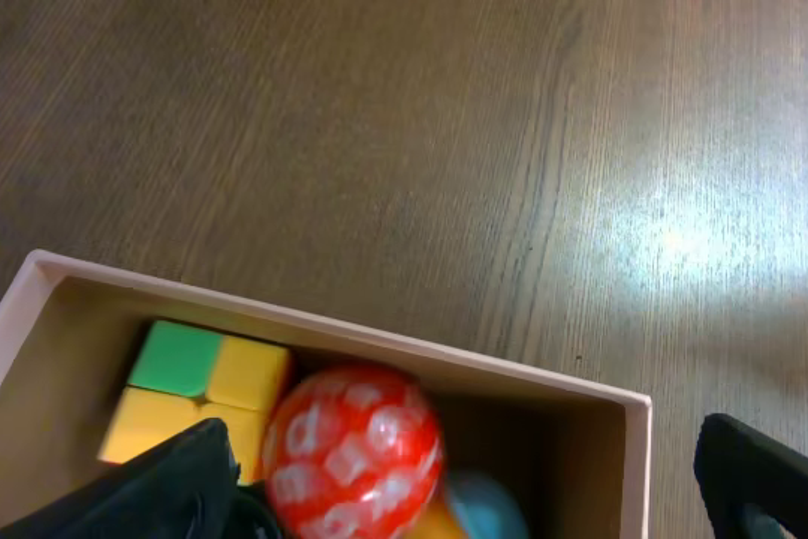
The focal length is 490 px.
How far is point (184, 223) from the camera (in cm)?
24.5
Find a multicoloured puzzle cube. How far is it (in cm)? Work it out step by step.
Position in the image: (207, 373)
Endpoints: (126, 388), (267, 421)
Size in the image = √((267 − 126)² + (421 − 388)²) = 145 px
Physical size ≈ 5.1 cm
Distance = focal length × physical size / size in the image = 490 × 5.1 / 145 = 17.2 cm
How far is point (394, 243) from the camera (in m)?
0.27
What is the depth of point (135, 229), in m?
0.24
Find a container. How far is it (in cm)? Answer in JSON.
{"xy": [549, 428], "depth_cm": 24.0}
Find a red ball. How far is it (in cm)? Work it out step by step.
Position in the image: (353, 434)
Endpoints: (262, 452), (442, 452)
Size in the image = 442 − 262 = 180 px
Physical size ≈ 6.3 cm
Distance = focal length × physical size / size in the image = 490 × 6.3 / 180 = 17.1 cm
